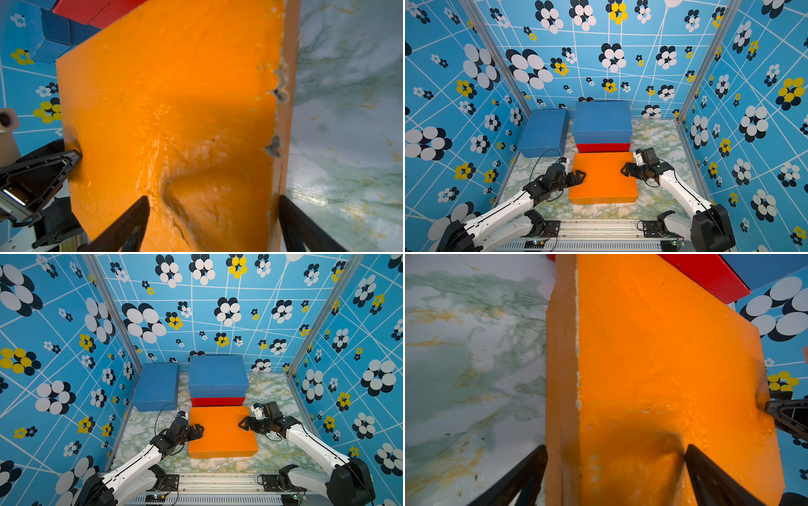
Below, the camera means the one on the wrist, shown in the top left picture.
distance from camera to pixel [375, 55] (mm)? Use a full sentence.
Pixel [375, 55] appears at a camera distance of 116 mm.
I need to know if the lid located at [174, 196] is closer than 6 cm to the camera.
no
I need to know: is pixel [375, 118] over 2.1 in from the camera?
yes
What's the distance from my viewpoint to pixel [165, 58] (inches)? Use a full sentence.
Pixel [165, 58] has a depth from the camera of 3.2 in.
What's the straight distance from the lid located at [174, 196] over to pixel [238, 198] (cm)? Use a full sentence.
Taking depth into account, the lid located at [174, 196] and pixel [238, 198] are 4.9 cm apart.
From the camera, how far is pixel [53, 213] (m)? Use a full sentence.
Seen from the camera, pixel [53, 213] lies at a depth of 0.342 m.
